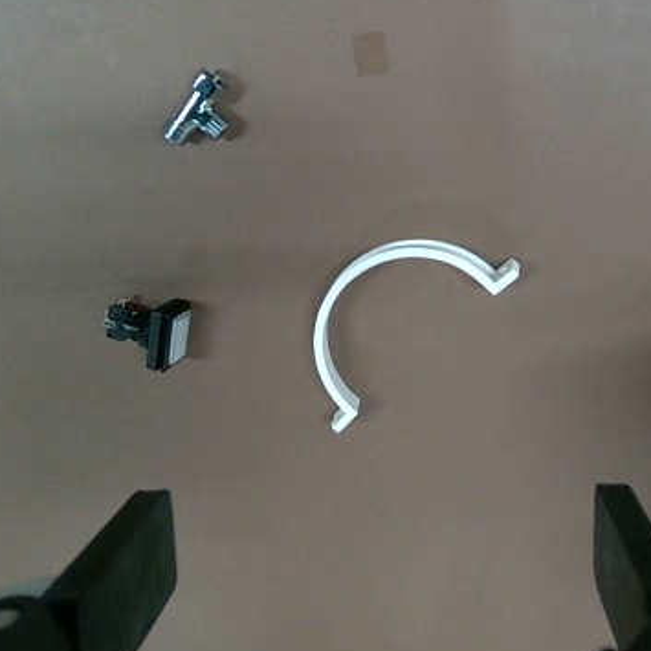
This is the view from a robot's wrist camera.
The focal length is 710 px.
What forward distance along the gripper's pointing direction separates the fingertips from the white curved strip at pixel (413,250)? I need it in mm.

Around 384 mm

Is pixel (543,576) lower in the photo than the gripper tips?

Yes

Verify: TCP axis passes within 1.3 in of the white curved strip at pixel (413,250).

Yes

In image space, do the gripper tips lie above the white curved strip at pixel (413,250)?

No

